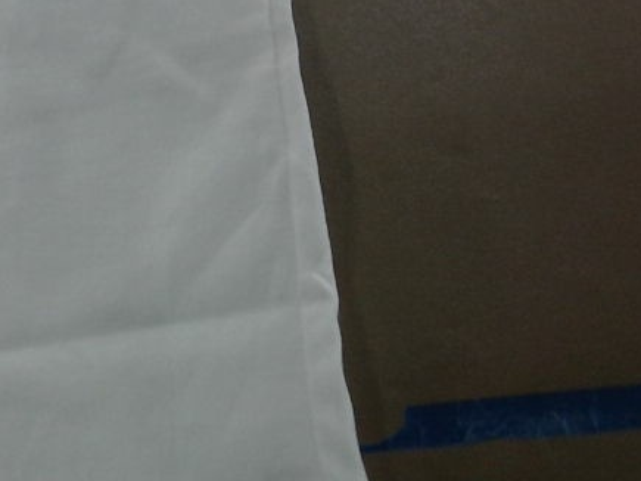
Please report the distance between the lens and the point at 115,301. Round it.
0.18 metres
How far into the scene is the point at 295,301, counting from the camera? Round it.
0.18 metres
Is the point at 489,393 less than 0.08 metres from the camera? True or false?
false
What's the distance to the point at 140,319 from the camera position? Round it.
0.18 metres
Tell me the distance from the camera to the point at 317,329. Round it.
0.17 metres
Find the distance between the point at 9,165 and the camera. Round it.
0.19 metres
